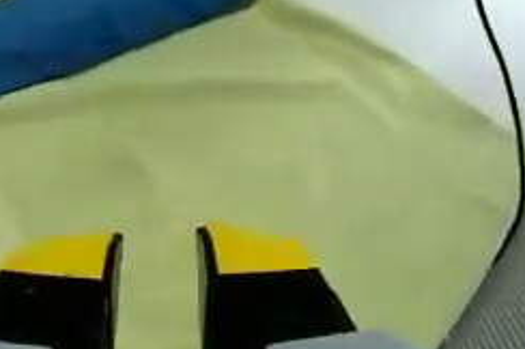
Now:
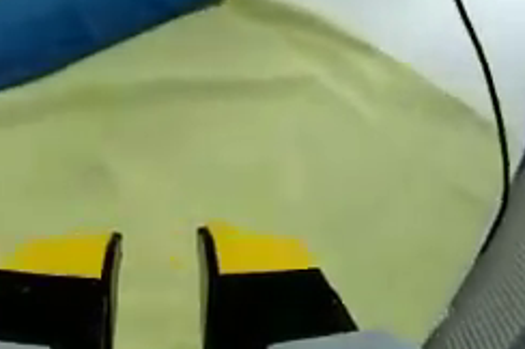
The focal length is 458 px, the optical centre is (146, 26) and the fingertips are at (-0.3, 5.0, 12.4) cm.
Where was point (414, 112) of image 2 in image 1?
[438, 122]
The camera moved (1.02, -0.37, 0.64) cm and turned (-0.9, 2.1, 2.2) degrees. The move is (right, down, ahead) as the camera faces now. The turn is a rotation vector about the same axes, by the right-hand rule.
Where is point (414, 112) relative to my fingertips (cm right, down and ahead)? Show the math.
Match in image 1: (438, 122)
Lens distortion: too large to triangulate
Estimated depth ~ 25.2 cm
Right of the camera ~ 17.1 cm
Down from the camera ~ 5.5 cm
Offset = (right, down, depth) - fingertips = (17.1, 5.5, 25.2) - (-0.3, 5.0, 12.4) = (17.4, 0.5, 12.8) cm
If I closed now, would that point be between the fingertips? no
